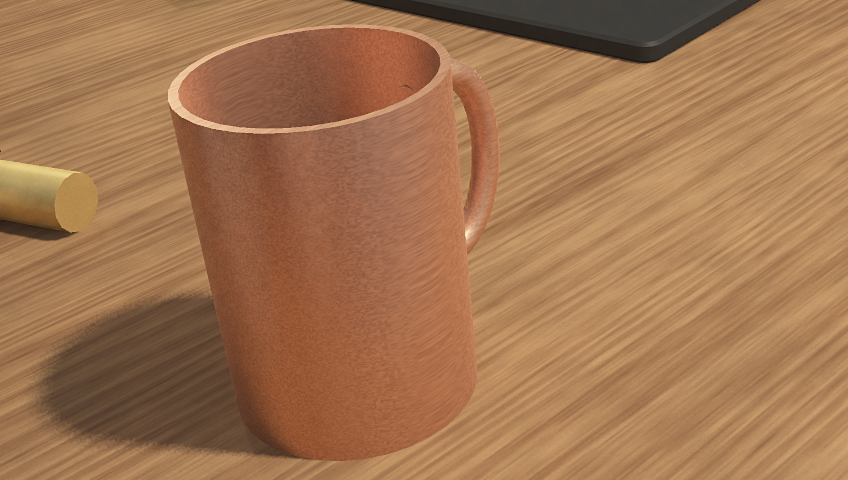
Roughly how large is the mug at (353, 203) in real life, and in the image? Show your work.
Actual span ≈ 13.7 cm
Edge pixels: (313, 27), (408, 446)
Span in the image = √((408 - 313)² + (446 - 27)²) = 430 px
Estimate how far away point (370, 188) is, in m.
0.295
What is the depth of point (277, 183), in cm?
29.1
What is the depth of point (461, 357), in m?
0.346
